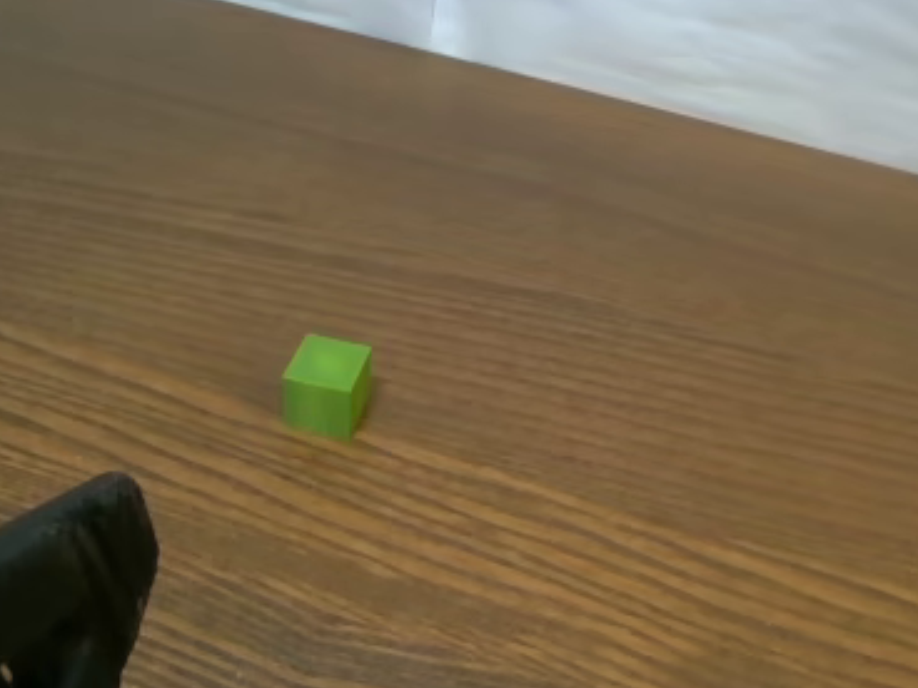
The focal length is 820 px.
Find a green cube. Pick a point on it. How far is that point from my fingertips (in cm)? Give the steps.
Where the fingertips would meet: at (550, 526), depth ≈ 9.9 cm
Green cube: at (333, 365), depth ≈ 31.5 cm
Forward = object depth − fingertip depth = 31.5 − 9.9 = 21.6 cm
Right of the fingertips ≈ -8.3 cm
Down from the fingertips ≈ 0.4 cm
Distance = √(forward² + right² + down²) = √(21.6² + (-8.3)² + 0.4²) = 23.1 cm
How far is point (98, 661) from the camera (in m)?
0.088
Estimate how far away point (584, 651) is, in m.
0.257
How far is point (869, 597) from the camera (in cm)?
29.2
